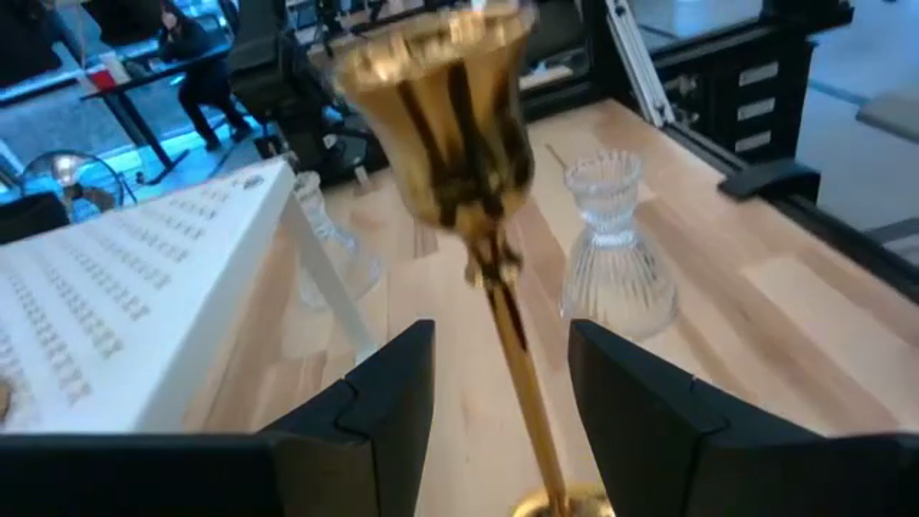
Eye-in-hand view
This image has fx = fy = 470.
Find the distance between the thin stem at pixel x=506, y=345 and the camera.
(a) 0.18 meters
(b) 0.11 meters
Answer:
b
